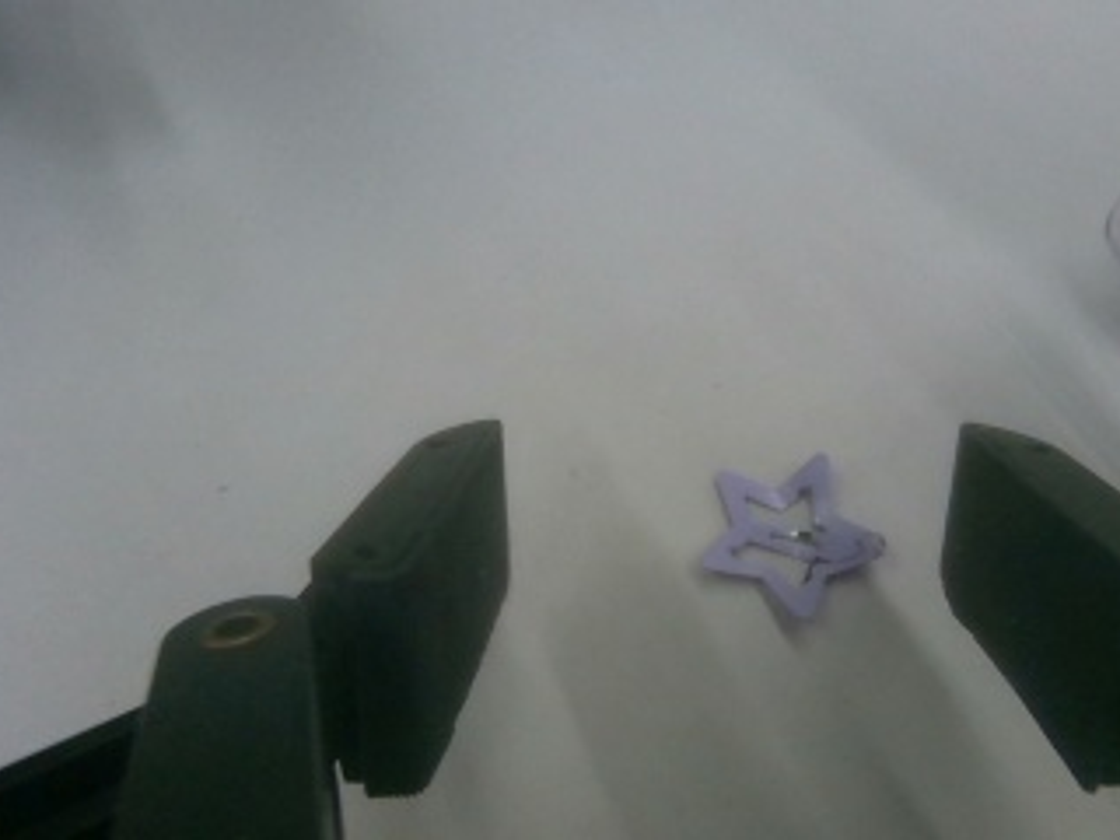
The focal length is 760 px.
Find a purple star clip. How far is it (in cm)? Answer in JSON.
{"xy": [834, 544], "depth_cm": 12.8}
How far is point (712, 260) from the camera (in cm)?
16.2
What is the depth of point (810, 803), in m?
0.11
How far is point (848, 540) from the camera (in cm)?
12.8
